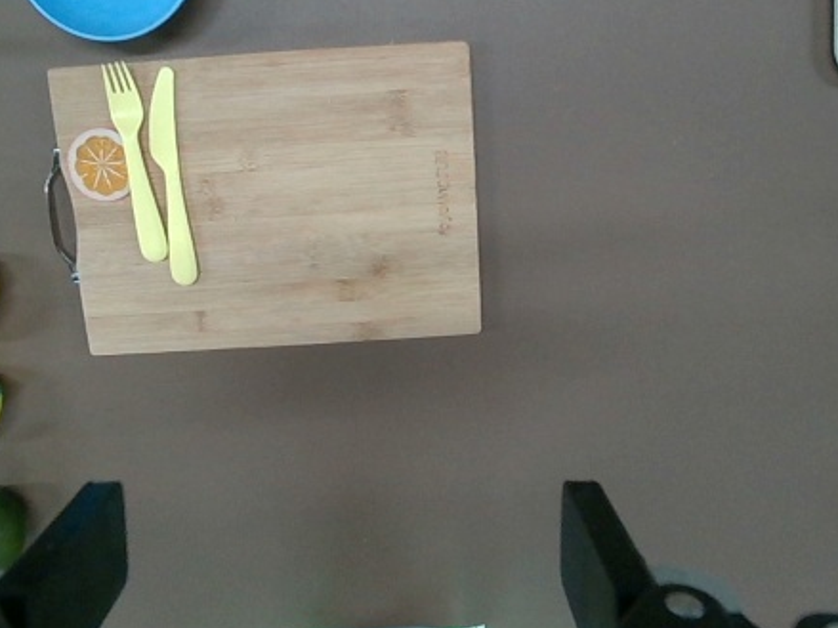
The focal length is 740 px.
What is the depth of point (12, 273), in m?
0.613
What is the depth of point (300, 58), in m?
0.572
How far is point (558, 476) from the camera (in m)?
0.654
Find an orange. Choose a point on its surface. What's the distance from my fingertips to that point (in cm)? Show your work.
Where the fingertips would meet: at (345, 497), depth ≈ 16.4 cm
Orange: at (94, 157), depth ≈ 58.2 cm
Ahead = object depth - fingertip depth = 58.2 - 16.4 = 41.8 cm
Right of the fingertips ≈ -22.4 cm
Down from the fingertips ≈ -11.0 cm
Straight-line distance = √(ahead² + right² + down²) = √(41.8² + (-22.4)² + (-11.0)²) = 48.7 cm
